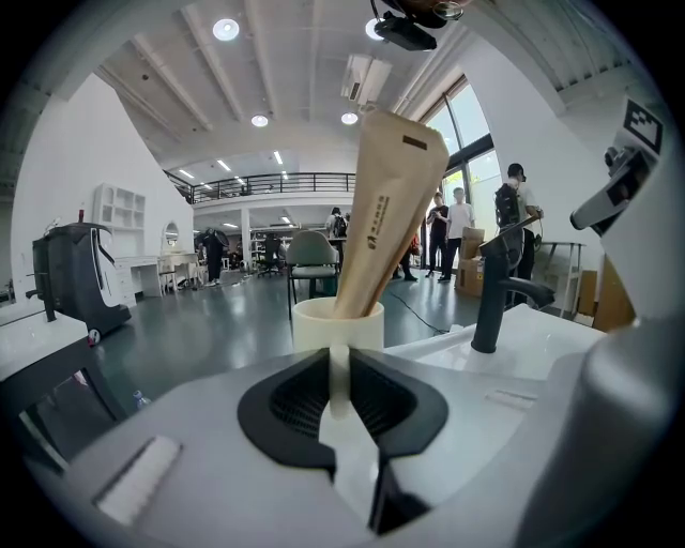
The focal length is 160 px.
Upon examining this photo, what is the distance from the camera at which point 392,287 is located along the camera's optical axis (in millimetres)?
2553

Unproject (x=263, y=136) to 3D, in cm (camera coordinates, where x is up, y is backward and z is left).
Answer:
(559.5, -516.5, 309.3)

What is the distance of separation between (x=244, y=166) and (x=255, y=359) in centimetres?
853.2

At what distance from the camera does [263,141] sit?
5263 millimetres

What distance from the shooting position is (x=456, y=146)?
2705 millimetres

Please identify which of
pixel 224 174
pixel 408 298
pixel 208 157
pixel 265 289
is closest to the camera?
pixel 408 298

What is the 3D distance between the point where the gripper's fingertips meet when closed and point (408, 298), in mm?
2072

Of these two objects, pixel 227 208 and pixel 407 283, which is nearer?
pixel 407 283

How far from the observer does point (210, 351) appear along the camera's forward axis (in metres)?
0.871

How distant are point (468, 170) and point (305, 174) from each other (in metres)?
5.512

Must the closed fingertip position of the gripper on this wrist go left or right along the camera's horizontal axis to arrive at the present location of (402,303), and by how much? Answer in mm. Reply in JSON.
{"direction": "right", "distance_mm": 739}

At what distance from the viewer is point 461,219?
92.05 inches

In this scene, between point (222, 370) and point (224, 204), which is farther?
point (224, 204)

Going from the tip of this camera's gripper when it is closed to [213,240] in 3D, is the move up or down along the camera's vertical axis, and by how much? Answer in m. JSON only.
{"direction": "up", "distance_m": 0.712}

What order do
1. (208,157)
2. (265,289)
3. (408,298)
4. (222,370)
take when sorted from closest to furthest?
(222,370)
(408,298)
(265,289)
(208,157)

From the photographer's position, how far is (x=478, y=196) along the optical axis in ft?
8.170

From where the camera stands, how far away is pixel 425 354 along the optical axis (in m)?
0.223

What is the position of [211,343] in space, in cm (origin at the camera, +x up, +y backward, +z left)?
(-54.3, -97.5, 96.1)

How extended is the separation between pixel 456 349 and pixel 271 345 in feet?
3.693

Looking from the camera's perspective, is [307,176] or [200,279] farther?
[307,176]

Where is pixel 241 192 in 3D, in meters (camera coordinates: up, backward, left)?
(3.157, -5.476, 3.863)

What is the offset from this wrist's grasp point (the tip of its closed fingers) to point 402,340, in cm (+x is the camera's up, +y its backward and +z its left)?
(-43.6, -92.9, -44.3)

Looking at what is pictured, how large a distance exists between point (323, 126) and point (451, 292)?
755.2 centimetres

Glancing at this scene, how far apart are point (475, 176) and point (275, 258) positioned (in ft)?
16.869

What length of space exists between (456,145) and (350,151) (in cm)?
451.5

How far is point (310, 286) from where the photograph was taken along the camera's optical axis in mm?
1775

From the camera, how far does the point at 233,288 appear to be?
2832 mm
